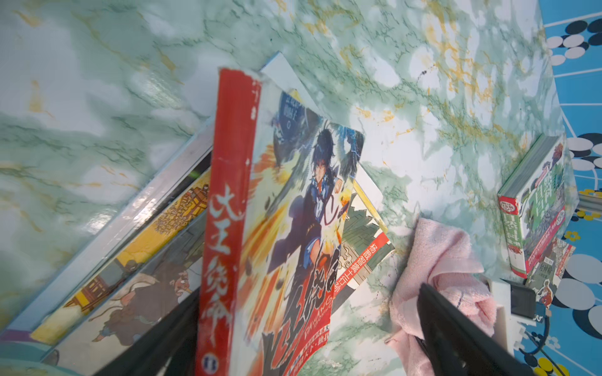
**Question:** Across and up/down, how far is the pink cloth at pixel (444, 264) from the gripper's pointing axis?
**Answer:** Right: 0.170 meters, down: 0.128 meters

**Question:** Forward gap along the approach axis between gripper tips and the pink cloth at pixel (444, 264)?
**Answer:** Approximately 0.131 meters

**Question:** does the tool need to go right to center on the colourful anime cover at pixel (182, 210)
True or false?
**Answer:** False

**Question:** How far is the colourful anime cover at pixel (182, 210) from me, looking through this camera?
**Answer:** Approximately 0.160 meters

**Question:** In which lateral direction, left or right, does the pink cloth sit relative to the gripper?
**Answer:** Right

